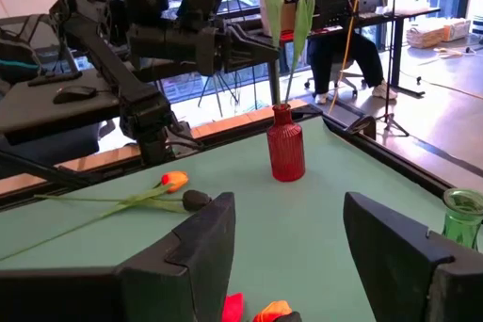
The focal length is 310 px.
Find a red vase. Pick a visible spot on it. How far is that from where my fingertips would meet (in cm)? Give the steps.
Where the fingertips would meet: pixel (297, 204), depth ≈ 10.9 cm
Red vase: pixel (285, 135), depth ≈ 48.8 cm
Ahead = object depth - fingertip depth = 48.8 - 10.9 = 37.9 cm
Right of the fingertips ≈ 1.8 cm
Down from the fingertips ≈ -4.6 cm
Total distance = √(ahead² + right² + down²) = √(37.9² + 1.8² + (-4.6)²) = 38.2 cm
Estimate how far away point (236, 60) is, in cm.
40.5
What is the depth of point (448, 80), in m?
3.191
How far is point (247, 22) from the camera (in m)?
2.451
